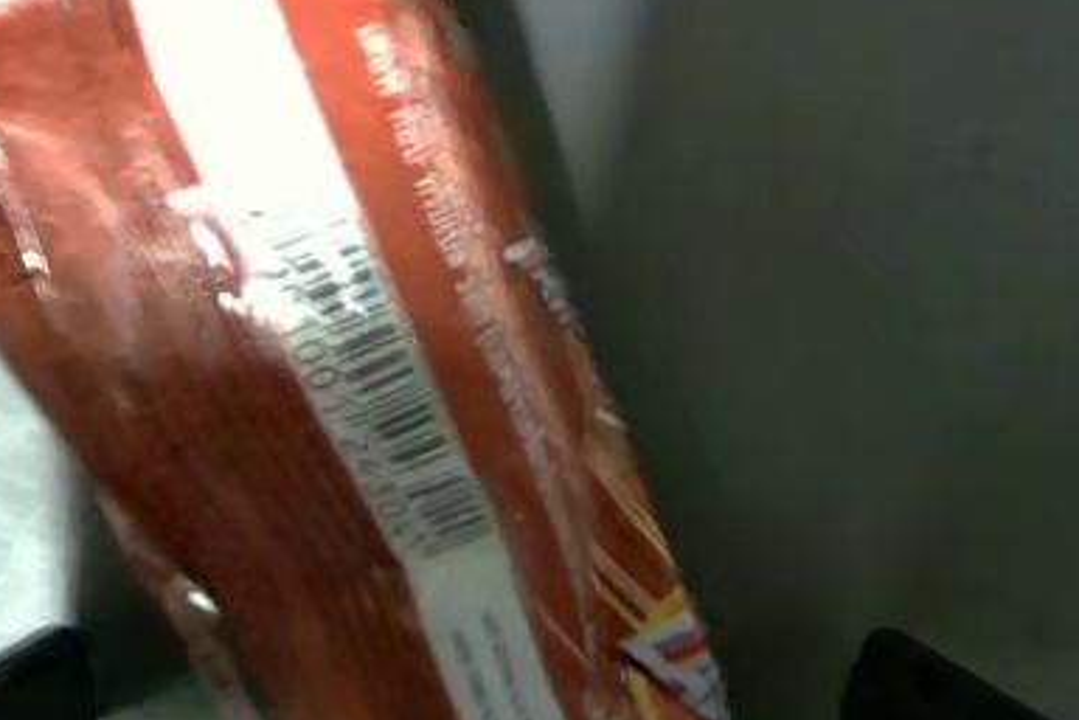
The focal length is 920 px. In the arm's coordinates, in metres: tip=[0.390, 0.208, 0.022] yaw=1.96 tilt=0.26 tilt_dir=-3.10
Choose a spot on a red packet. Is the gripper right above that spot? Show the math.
Red packet: pixel (318, 412)
Spot straight below the gripper: (456, 679)
Error right in the image ≈ -0.013 m
Error up in the image ≈ 0.032 m
Image right, in the arm's axes = (cos(yaw), sin(yaw)) = (cos(1.96), sin(1.96)) = (-0.379, 0.925)
Image up, in the arm's axes = (-sin(yaw), cos(yaw)) = (-0.925, -0.379)
Move = error right × image right + error up × image up = -0.013 × (-0.379, 0.925) + 0.032 × (-0.925, -0.379) = (-0.025, -0.024) m
Goal = tip + move = (0.390, 0.208) + (-0.025, -0.024) = (0.365, 0.184) m
Length of the move = √((-0.025)² + (-0.024)²) = 0.035 m
Lined up (within 0.02 m)? 0.035 ≥ 0.02, so no
